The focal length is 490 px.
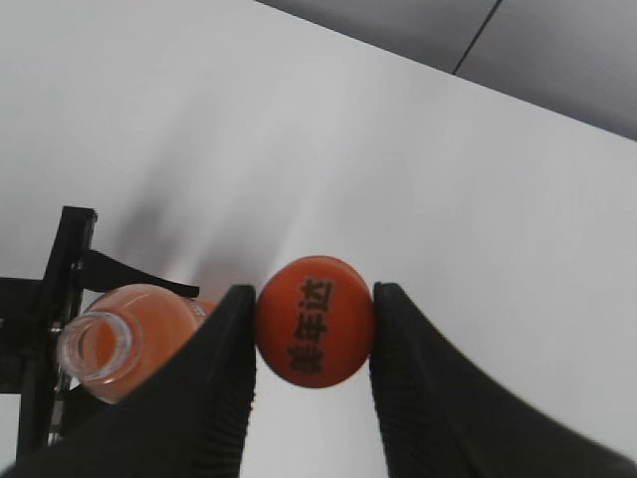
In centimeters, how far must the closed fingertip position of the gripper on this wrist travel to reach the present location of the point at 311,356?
1.8

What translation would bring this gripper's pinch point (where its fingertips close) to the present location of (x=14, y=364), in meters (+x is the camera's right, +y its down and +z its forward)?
(-0.166, 0.053, 0.148)

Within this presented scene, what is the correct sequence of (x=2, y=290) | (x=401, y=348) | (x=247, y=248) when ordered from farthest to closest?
1. (x=247, y=248)
2. (x=2, y=290)
3. (x=401, y=348)

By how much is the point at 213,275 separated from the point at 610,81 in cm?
43.4

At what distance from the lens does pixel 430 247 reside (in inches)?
17.51

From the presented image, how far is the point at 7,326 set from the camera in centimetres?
27.1

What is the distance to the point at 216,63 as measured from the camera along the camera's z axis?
18.77 inches

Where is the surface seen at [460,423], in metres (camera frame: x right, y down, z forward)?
(0.019, 0.027, 0.066)

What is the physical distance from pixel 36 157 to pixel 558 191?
487 millimetres

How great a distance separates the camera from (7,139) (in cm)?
46.1

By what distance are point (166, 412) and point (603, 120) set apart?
604 mm

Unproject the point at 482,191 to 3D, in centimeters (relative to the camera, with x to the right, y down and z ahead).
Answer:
(15.0, -2.7, 45.6)

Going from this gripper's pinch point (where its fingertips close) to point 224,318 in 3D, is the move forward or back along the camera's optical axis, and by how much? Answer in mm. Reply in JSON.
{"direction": "back", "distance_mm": 23}

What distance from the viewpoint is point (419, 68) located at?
0.48 m

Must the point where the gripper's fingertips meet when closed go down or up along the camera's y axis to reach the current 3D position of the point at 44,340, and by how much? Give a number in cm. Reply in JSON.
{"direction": "down", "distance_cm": 4.2}

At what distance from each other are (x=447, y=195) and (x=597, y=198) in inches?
5.45

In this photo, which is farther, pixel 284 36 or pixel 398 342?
pixel 284 36

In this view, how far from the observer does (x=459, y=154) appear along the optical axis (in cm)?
46.3

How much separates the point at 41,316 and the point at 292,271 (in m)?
0.23

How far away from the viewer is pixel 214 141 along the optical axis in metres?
0.46

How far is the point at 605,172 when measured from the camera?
461 mm

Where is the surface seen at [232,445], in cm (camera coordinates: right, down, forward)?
(-1.6, 4.1, 8.9)

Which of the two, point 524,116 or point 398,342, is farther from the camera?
point 524,116

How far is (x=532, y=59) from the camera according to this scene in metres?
0.50

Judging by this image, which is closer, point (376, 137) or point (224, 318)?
point (224, 318)

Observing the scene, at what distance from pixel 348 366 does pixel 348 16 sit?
49.9 centimetres

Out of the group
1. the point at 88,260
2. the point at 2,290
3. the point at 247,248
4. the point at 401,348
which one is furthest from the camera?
the point at 247,248
